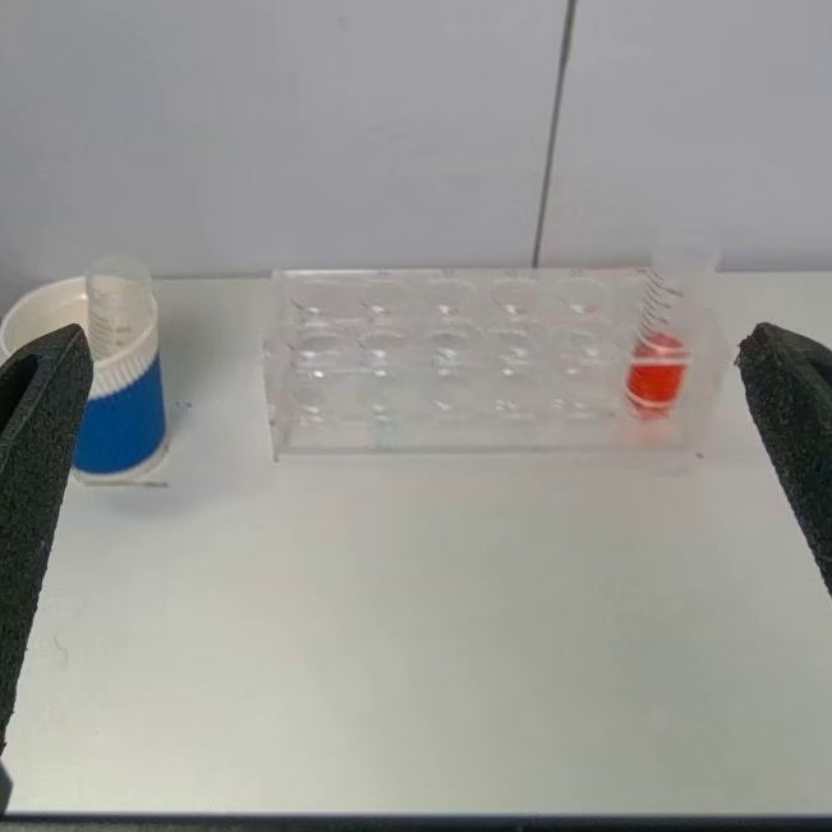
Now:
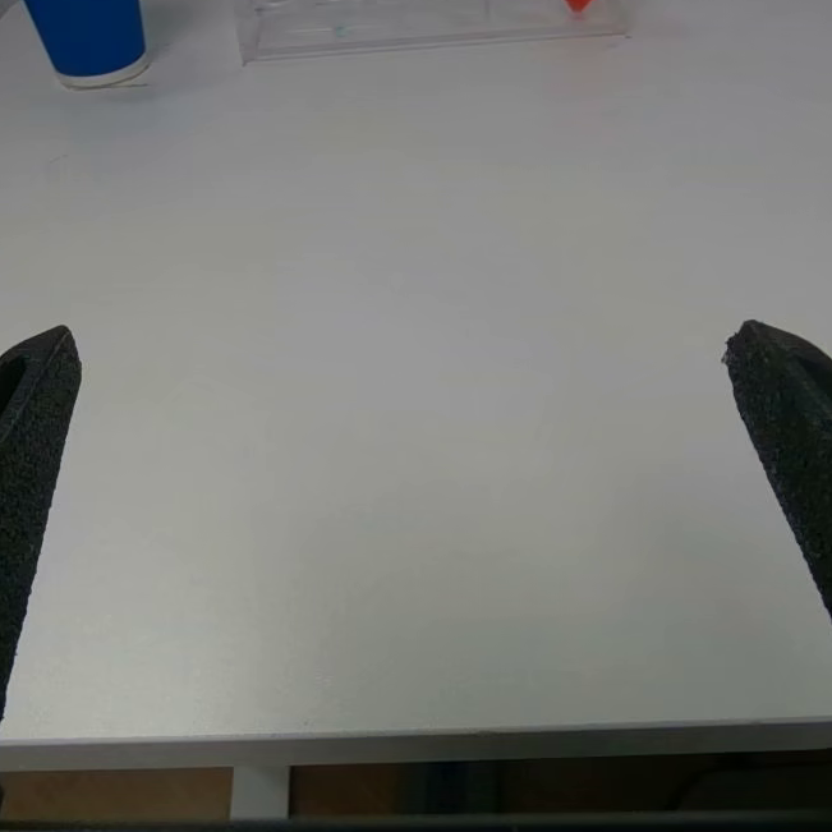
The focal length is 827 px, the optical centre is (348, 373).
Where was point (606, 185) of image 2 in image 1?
[696, 753]
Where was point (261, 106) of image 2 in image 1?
[297, 545]
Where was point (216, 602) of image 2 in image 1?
out of view
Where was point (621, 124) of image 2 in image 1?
[704, 633]
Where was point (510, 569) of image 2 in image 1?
out of view
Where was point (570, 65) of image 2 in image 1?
[638, 509]
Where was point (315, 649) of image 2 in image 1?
out of view
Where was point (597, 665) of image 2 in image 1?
out of view
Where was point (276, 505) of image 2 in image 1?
out of view
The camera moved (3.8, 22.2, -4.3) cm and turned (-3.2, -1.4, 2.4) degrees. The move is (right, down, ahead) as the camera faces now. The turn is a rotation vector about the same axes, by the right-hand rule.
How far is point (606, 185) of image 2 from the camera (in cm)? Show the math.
In image 1: (696, 753)
Lens distortion: small
Corrected for the turn = (696, 753) rotated by (3.2, 1.4, -2.4) degrees = (726, 687)
Parallax in y = 687 - 185 = 502 px
Pixels from centre = 687 - 373 = 314 px
Depth = (focal length * move down - pixels from centre * move ahead) / parallax = (827 * 22.2 - 314 * (-4.3)) / 502 = (18359.4 - (-1350.2)) / 502 = 19709.6 / 502 = 39.3 cm
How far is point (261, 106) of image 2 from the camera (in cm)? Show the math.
In image 1: (297, 545)
Lens distortion: small
Corrected for the turn = (297, 545) rotated by (3.2, 1.4, -2.4) degrees = (324, 499)
Parallax in y = 499 - 106 = 393 px
Pixels from centre = 499 - 373 = 126 px
Depth = (focal length * move down - pixels from centre * move ahead) / parallax = (827 * 22.2 - 126 * (-4.3)) / 393 = (18359.4 - (-541.8)) / 393 = 18901.2 / 393 = 48.1 cm
